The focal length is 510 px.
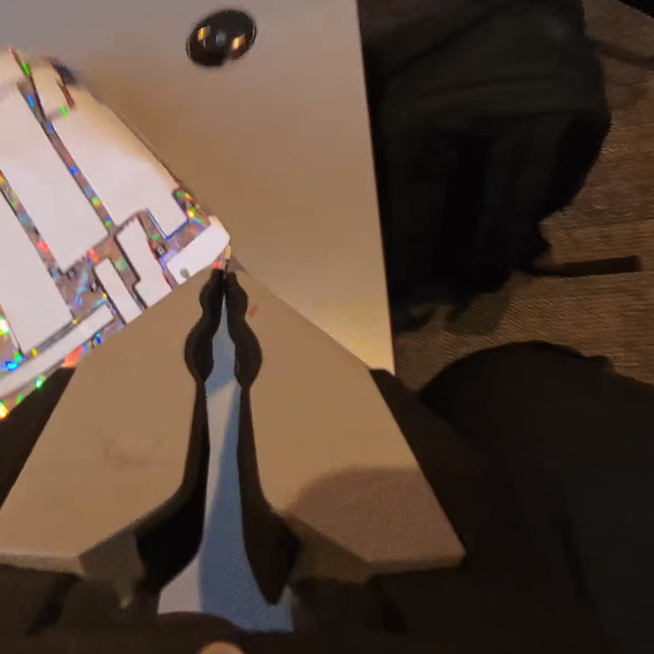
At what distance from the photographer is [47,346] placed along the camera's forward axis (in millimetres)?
155

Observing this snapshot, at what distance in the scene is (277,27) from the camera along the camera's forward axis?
0.232 metres

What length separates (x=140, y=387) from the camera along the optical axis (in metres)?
0.086

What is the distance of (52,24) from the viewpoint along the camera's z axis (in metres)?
0.249

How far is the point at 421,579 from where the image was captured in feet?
0.217

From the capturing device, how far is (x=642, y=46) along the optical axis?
3.241ft

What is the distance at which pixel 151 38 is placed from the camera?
23.8cm

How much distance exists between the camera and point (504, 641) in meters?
0.062

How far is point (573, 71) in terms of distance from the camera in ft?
1.653
